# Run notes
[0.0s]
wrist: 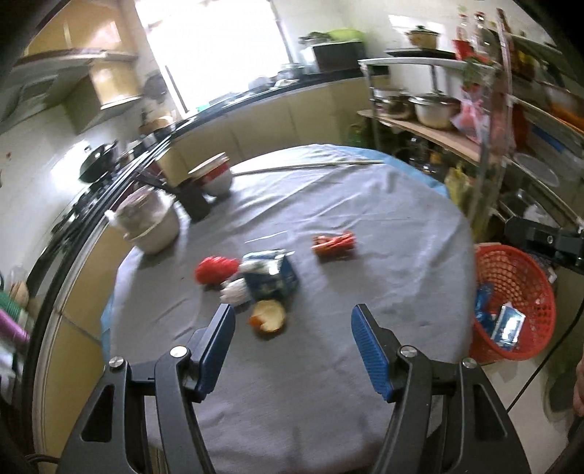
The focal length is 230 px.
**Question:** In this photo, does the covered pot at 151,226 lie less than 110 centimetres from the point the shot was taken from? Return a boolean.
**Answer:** True

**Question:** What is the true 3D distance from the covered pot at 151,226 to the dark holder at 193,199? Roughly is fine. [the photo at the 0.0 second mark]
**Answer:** About 14 centimetres

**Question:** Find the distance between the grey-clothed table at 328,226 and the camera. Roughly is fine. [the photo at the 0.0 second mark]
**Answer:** About 41 centimetres

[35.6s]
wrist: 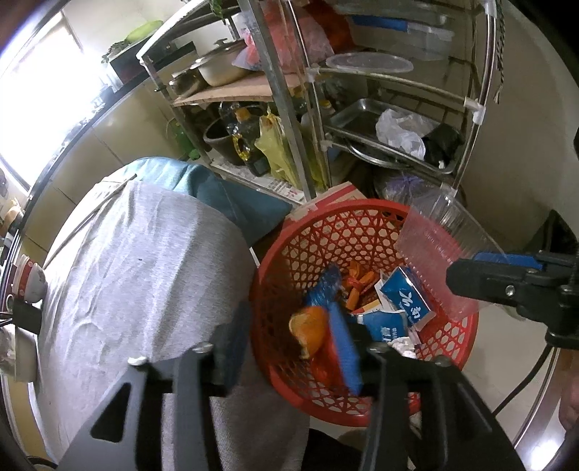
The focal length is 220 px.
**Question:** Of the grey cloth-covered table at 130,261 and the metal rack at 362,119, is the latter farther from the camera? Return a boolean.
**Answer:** True

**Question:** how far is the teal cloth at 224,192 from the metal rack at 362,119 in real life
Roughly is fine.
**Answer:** About 42 centimetres

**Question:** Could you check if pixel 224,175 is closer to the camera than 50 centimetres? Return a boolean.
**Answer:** False

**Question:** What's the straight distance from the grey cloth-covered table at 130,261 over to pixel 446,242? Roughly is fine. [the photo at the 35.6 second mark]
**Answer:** About 32 centimetres

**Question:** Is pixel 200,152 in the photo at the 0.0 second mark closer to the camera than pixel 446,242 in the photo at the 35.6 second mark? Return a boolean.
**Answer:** False

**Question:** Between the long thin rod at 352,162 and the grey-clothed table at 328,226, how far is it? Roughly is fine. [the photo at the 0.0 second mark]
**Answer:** About 26 centimetres

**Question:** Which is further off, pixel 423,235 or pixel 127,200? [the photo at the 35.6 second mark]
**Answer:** Pixel 127,200

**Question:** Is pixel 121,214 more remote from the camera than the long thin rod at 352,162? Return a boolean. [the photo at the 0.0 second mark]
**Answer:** False

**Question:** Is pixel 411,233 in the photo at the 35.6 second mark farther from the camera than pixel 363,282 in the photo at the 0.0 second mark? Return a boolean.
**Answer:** False

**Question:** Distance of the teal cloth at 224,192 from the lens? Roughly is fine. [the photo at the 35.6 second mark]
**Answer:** About 29 centimetres

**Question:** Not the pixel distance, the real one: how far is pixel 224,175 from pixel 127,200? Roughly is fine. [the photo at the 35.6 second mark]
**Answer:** About 75 centimetres

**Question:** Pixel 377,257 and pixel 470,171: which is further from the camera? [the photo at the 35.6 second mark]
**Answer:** Pixel 470,171

